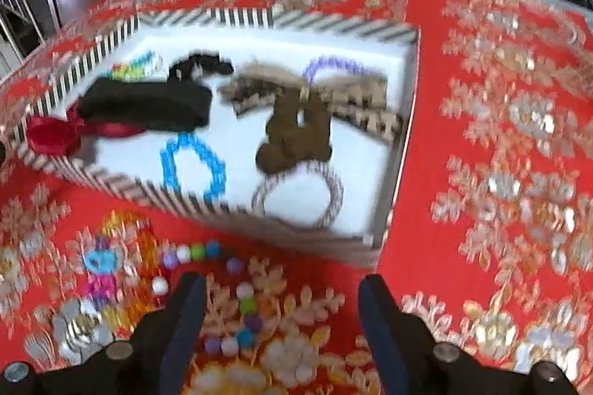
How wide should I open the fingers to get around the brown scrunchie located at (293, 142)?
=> 4.3cm
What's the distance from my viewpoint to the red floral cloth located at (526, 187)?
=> 21.5cm
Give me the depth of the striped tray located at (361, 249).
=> 17.6cm
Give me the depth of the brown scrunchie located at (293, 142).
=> 22.7cm
